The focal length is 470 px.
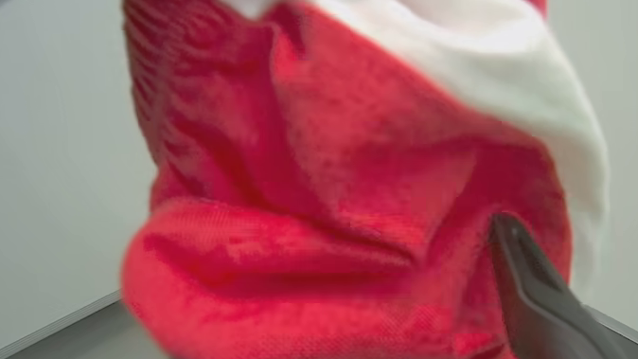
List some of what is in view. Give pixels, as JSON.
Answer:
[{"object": "clothing", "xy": [343, 247]}]

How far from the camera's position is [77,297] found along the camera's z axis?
2.241ft

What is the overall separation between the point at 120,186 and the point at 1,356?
29.1 centimetres

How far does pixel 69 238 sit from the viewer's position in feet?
2.151

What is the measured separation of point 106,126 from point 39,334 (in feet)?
1.004

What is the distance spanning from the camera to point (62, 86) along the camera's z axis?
602 mm

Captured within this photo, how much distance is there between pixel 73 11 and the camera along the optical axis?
23.28 inches

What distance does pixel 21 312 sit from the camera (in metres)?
0.660

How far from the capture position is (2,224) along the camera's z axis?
601 millimetres

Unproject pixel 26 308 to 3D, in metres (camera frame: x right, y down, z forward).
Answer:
(-0.386, 0.172, 0.661)

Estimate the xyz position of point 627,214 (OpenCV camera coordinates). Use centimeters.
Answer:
(38.4, 4.4, 53.4)

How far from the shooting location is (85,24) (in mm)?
603

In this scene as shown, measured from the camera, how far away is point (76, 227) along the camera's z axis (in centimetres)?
65.6
